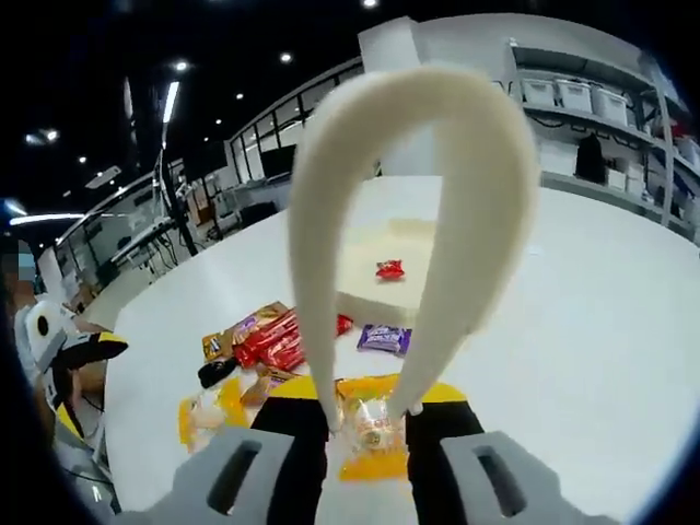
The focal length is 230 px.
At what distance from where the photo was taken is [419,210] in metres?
0.500

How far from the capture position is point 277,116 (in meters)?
3.589

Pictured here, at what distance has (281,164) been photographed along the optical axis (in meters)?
2.450

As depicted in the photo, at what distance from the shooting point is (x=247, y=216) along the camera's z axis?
233.3cm

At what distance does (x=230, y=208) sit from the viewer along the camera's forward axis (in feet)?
12.055

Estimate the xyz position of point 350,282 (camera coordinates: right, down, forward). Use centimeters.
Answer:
(-1.5, 1.0, 27.4)

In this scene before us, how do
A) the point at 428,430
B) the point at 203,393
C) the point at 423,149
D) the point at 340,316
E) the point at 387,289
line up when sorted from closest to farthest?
the point at 428,430 < the point at 203,393 < the point at 340,316 < the point at 387,289 < the point at 423,149

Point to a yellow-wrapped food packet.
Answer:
[371,427]

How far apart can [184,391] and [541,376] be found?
0.324 m

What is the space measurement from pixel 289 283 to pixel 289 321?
102 millimetres

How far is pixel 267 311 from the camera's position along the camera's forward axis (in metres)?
0.236

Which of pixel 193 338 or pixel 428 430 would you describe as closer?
pixel 428 430

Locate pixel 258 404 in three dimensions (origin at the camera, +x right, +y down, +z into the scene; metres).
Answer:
(-0.077, 0.096, 0.139)

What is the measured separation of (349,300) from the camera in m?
0.219

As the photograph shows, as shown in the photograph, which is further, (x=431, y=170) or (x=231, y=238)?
(x=431, y=170)

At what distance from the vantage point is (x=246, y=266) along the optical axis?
38.9cm

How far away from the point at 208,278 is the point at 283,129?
177.38 inches

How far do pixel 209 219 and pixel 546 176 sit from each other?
16.929 feet
